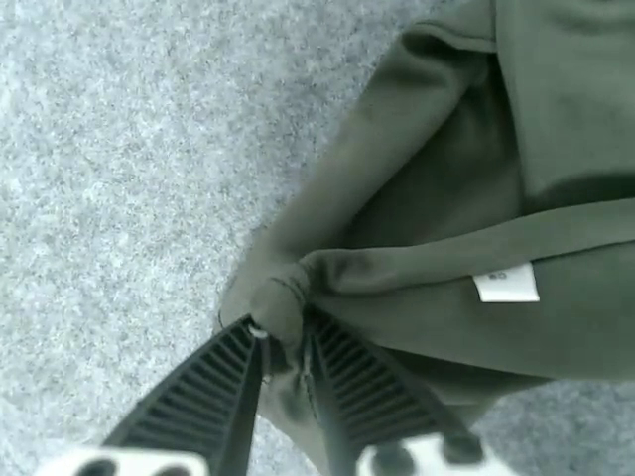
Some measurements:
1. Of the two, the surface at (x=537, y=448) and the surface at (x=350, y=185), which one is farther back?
The surface at (x=537, y=448) is further away.
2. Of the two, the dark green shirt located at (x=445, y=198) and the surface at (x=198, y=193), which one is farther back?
The surface at (x=198, y=193) is further away.
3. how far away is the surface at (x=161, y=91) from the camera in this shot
Depth: 16.1 centimetres.
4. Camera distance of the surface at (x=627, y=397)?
Maybe 16.3 centimetres.
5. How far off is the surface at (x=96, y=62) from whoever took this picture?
Roughly 16.1 centimetres.
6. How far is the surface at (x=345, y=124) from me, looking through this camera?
The depth is 15.0 centimetres.
